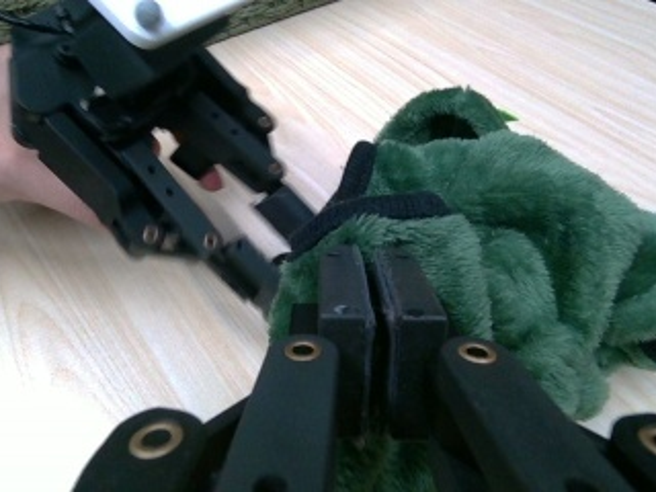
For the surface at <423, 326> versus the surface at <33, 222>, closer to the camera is the surface at <423, 326>.
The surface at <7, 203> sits 25 cm from the camera.
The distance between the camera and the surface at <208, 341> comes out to 20 cm.
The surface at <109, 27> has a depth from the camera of 14 cm.
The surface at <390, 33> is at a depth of 36 cm.
